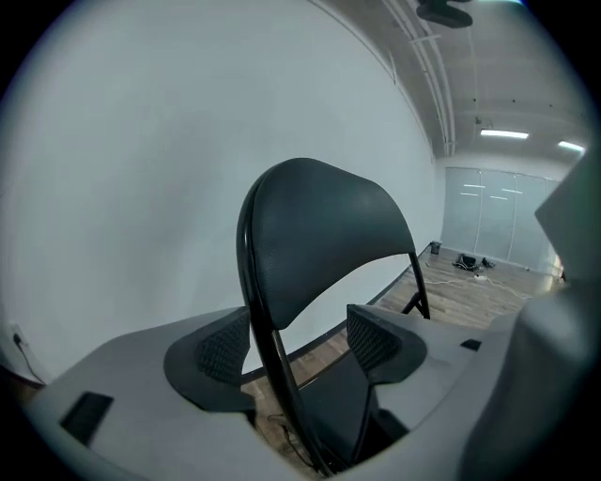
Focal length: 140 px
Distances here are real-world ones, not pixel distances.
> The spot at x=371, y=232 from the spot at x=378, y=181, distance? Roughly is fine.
737 mm
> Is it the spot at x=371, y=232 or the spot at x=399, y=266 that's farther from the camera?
the spot at x=399, y=266
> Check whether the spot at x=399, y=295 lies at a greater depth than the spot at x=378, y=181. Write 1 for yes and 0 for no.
1
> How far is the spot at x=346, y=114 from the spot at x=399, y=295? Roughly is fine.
1429 mm
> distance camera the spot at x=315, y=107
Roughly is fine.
397 mm
